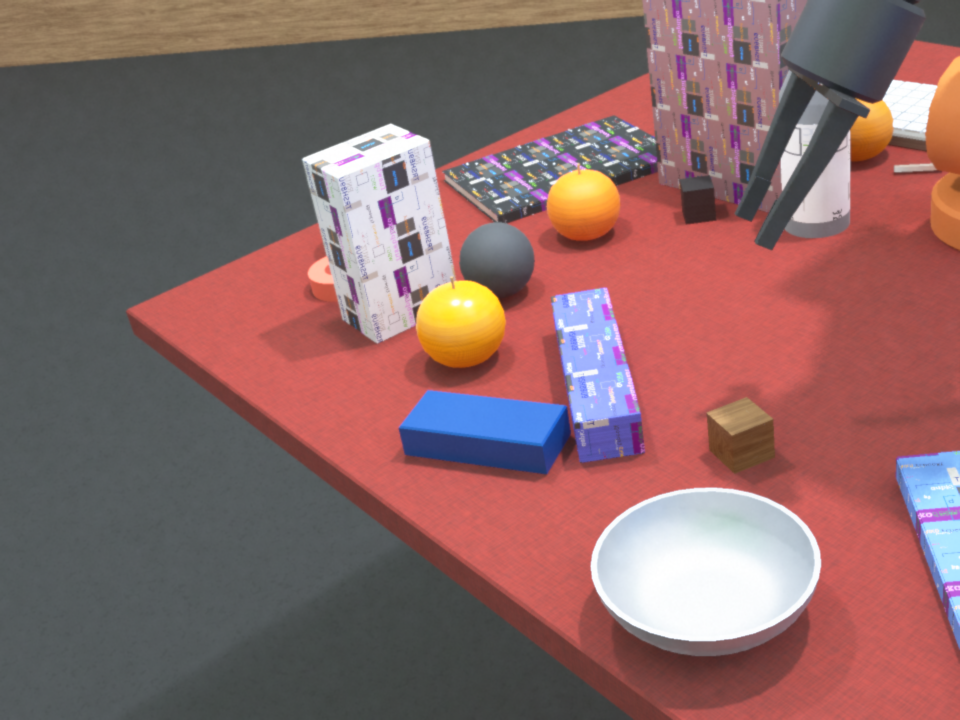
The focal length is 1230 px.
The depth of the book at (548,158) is 130 centimeters.
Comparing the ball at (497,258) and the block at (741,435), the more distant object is the ball.
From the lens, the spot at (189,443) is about 222 centimeters away.
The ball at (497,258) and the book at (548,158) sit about 30 centimeters from each other.
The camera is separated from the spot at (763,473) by 82 centimeters.
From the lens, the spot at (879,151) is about 118 centimeters away.
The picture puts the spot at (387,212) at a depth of 101 centimeters.
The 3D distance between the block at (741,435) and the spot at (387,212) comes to 36 centimeters.
